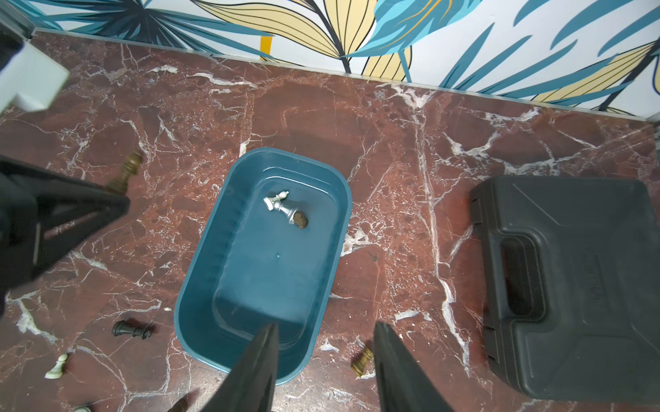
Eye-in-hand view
The arm's lateral step to align the jaws with the white figurine at (53, 374) is 35.4 centimetres left.
The large black plastic case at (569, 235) is located 33.9 centimetres from the end effector's fingertips.
The camera's distance to the white figurine at (53, 374) comes out to 30.2 centimetres.
